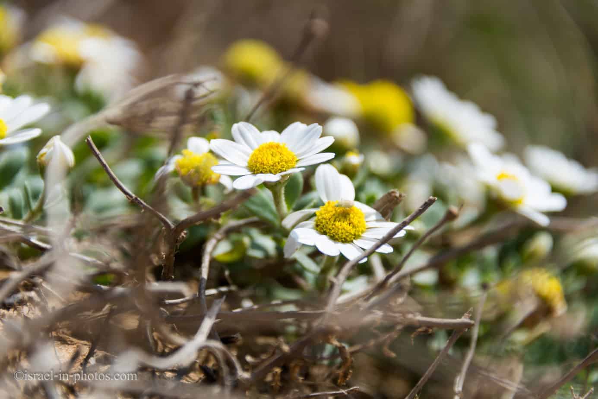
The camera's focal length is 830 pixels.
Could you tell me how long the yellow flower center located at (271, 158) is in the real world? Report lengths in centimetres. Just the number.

1.1

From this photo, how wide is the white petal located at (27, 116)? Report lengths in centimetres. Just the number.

0.3

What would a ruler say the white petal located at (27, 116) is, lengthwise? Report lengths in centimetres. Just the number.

1.0

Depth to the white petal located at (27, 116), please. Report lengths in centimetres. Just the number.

19.1

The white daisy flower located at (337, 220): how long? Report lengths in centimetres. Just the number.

2.7

